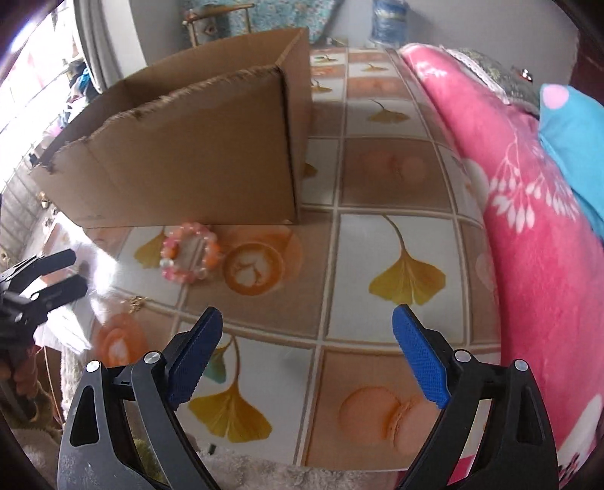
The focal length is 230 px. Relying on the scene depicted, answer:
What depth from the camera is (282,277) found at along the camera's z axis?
0.477 feet

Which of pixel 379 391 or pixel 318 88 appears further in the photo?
pixel 318 88

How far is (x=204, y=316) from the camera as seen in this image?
9.7 cm

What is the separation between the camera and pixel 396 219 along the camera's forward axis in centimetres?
16.1

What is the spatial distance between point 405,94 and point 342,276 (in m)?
0.288

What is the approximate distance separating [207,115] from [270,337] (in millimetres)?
123

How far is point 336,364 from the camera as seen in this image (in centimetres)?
11.6

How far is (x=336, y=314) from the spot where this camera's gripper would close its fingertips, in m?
0.016

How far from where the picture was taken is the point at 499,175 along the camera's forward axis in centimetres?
18.2

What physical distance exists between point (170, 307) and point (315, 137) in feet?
0.679

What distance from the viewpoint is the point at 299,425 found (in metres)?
0.099

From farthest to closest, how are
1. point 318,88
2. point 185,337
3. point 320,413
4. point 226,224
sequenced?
point 318,88 > point 226,224 > point 320,413 > point 185,337

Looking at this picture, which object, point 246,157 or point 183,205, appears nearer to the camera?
point 246,157

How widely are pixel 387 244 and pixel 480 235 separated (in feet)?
0.279

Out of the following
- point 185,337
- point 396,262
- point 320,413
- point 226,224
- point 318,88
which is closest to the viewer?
point 185,337

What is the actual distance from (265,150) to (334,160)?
10.8cm

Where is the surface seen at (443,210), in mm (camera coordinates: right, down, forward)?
(106, -29, 158)

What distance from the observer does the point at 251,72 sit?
7.1 centimetres

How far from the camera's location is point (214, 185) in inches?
5.10

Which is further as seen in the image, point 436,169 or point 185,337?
point 436,169

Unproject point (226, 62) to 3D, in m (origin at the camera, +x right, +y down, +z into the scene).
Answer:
(-0.105, -0.238, 0.212)

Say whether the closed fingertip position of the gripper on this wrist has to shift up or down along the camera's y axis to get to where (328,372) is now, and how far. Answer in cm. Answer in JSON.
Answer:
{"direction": "down", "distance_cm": 3.3}

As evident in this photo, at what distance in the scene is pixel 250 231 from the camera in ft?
0.540

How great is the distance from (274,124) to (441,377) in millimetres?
122

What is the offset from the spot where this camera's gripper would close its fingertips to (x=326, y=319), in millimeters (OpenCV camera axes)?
(10, 6, 1)

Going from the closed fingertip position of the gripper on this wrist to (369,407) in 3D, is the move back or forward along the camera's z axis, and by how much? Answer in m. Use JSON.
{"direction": "back", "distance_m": 0.028}

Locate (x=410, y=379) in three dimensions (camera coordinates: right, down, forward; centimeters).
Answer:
(5.8, 7.6, 10.7)
